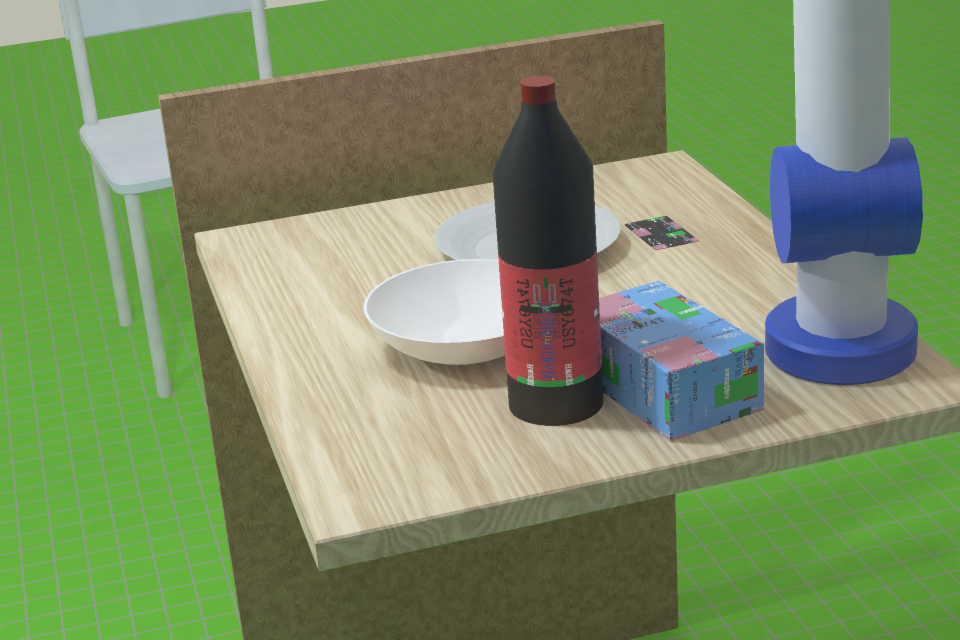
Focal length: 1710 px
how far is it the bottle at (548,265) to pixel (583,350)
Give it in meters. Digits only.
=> 0.09
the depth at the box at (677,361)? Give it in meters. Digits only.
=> 1.50
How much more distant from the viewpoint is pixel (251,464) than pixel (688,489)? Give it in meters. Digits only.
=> 0.79
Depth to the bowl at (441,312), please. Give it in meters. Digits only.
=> 1.77
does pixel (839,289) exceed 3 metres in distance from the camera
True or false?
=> False.
